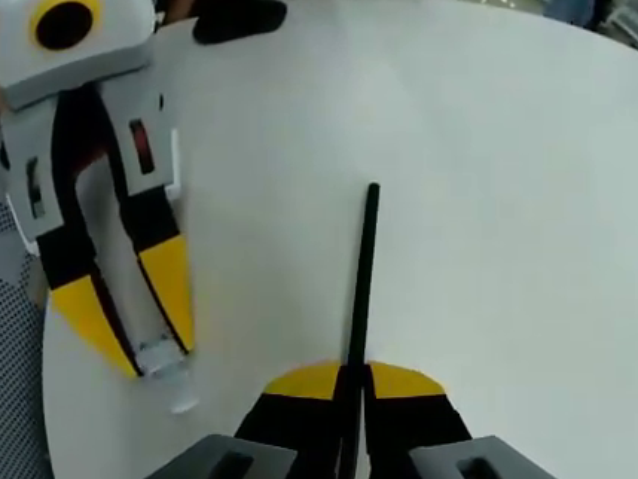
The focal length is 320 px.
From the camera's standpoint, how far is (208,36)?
0.253 m

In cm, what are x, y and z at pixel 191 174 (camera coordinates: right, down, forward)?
(-7.9, -3.8, 17.9)

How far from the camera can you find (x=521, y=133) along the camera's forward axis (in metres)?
0.185

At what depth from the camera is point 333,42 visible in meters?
0.246

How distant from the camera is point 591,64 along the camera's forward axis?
9.81 inches

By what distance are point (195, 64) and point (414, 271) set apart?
10.17 inches

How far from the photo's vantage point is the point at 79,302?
0.320ft

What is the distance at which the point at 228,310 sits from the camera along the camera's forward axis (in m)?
0.140

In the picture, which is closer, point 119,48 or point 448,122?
point 119,48

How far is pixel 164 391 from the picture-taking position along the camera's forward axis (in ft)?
0.400

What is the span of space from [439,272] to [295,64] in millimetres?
198

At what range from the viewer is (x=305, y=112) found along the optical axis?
0.653ft

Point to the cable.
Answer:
[362,274]

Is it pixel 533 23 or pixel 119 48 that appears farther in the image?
pixel 533 23

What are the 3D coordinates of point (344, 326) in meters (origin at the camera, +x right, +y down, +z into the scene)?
(0.011, 0.038, 0.134)

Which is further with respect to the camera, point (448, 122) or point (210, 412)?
point (448, 122)

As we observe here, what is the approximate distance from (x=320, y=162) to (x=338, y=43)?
0.148 metres

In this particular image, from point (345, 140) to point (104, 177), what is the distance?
0.172m
